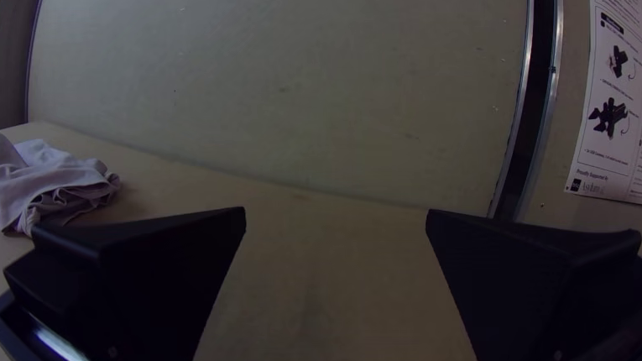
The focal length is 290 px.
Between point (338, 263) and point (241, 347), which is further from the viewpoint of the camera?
point (338, 263)

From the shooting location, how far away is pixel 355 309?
0.275 metres

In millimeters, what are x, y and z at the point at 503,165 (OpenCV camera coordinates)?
(400, -21, 543)

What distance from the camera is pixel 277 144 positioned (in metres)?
0.570

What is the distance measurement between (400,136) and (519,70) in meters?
0.316

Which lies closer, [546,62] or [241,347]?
[241,347]

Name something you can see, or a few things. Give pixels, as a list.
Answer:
- shirt (45, 182)

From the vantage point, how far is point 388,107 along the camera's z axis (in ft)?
1.746

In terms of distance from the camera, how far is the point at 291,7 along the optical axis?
488 millimetres

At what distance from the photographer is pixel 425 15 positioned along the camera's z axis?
1.545 feet

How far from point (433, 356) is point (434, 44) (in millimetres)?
523

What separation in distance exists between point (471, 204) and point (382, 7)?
0.459m

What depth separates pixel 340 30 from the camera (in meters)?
0.496

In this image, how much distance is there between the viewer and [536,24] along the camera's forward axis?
437mm

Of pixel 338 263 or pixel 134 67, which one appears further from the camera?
pixel 134 67

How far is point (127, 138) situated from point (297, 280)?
1.898 ft

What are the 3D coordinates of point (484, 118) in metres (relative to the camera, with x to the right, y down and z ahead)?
(0.340, -0.121, 0.521)

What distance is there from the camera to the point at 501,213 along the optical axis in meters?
0.573
